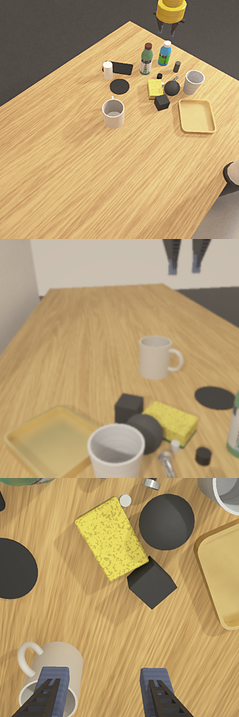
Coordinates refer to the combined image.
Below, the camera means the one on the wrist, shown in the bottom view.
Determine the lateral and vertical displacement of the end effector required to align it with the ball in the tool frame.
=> Move the gripper 0.065m right and 0.027m up.
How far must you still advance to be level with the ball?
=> Something like 0.216m.
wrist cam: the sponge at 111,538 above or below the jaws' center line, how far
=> You need 0.001m up.
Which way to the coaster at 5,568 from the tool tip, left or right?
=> Left, as far as I can tell.
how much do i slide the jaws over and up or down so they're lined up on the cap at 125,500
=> Slide 0.022m right and 0.045m up.
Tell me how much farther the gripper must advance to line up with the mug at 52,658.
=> 0.237m in the pointing direction.
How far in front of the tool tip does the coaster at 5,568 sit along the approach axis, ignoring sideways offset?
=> Approx. 0.277m.
